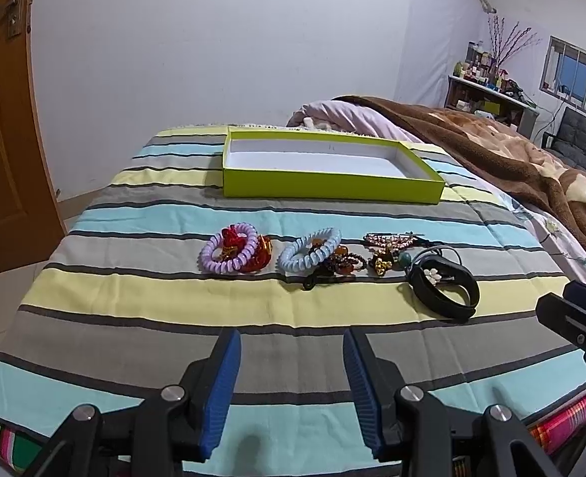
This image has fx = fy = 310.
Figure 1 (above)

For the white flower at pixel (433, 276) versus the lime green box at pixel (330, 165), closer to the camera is the white flower.
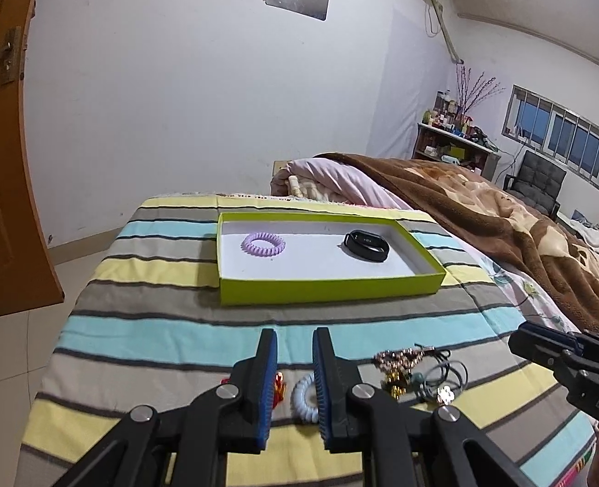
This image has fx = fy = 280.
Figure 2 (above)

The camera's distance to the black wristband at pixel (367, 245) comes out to 42 cm.
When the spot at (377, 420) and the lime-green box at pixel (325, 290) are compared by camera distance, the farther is the lime-green box at pixel (325, 290).
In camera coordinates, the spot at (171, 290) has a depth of 28 cm.
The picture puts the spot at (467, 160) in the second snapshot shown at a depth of 220 cm.
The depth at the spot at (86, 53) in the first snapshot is 86 cm.
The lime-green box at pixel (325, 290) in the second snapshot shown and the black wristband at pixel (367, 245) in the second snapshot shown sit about 16 cm from each other.
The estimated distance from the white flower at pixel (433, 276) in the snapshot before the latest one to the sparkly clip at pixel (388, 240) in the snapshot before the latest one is 6 cm.
